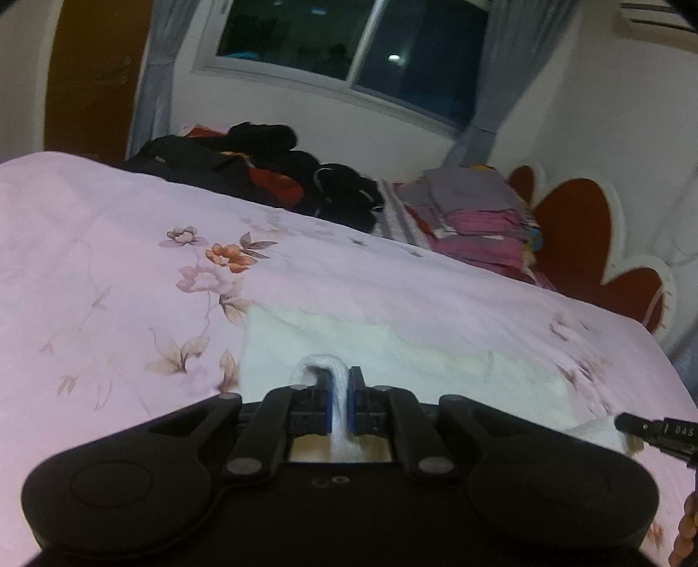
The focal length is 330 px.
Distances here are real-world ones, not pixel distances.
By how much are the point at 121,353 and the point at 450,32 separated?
2167mm

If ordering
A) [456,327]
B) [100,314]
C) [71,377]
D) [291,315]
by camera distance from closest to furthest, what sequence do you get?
[71,377] → [100,314] → [291,315] → [456,327]

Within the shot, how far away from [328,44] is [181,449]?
2019mm

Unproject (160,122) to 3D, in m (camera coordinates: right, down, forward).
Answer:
(-1.029, -0.987, 1.442)

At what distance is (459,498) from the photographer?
0.164 ft

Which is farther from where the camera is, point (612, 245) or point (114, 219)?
point (612, 245)

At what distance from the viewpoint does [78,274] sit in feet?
0.845

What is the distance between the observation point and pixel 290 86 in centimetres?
155.2

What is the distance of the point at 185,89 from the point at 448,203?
5.267 ft

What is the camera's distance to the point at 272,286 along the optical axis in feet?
1.139

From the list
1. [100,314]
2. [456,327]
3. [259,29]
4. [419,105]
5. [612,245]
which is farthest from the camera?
[419,105]

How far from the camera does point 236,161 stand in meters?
1.045

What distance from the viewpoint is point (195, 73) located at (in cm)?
139.3

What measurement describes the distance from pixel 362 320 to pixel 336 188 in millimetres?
946

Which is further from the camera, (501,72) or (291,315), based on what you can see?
(501,72)

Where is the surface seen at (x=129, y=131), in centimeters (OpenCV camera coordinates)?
(-126.7, -98.1, 144.5)

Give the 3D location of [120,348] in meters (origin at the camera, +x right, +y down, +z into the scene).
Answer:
(-0.188, 0.045, 0.227)

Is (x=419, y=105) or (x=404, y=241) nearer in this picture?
(x=404, y=241)

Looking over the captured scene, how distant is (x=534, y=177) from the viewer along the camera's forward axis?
160.9 cm

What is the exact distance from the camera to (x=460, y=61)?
59.01 inches

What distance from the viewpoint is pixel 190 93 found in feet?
4.787

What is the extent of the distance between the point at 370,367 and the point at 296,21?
194.6cm

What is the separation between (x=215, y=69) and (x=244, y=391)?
1.923 meters
